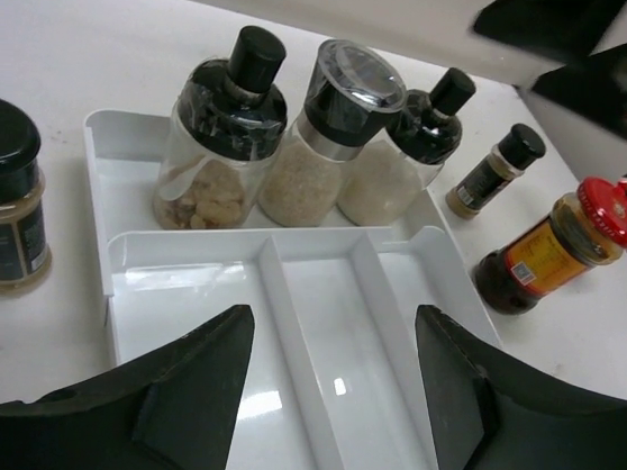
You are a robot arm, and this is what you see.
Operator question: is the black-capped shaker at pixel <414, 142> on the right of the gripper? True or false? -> true
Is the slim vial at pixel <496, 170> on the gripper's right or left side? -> Right, that's it.
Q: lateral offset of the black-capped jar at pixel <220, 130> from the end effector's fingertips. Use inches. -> My estimate is 2.4 in left.
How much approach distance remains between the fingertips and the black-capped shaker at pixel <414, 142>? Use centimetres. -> Still 18.7 cm.
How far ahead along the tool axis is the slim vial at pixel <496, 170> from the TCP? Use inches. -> I'd say 10.2 in.
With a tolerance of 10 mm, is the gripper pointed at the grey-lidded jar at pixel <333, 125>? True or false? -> false
